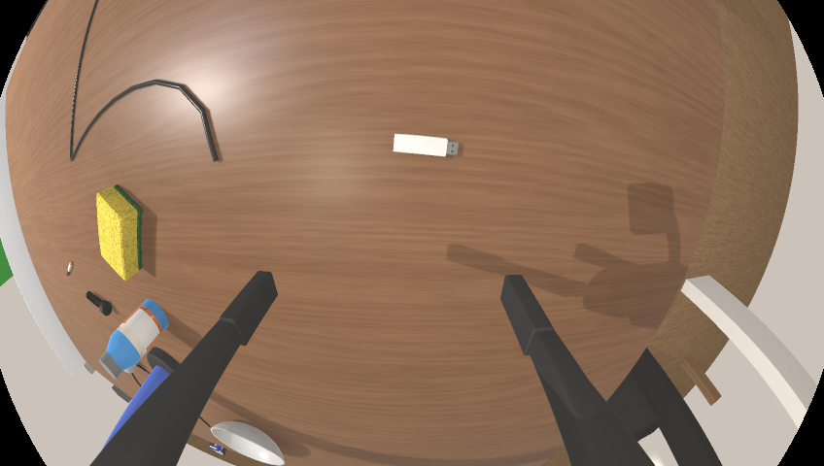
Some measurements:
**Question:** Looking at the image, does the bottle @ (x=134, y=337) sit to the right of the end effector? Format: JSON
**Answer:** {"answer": false}

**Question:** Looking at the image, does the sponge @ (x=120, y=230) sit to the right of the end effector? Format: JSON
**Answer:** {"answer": false}

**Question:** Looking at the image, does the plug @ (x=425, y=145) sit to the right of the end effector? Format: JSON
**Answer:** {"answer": true}

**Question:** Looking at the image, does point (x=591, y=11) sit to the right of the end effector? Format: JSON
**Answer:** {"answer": true}

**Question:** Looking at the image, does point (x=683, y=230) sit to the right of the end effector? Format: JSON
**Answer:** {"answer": true}

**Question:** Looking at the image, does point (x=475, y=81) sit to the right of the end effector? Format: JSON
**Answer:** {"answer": true}

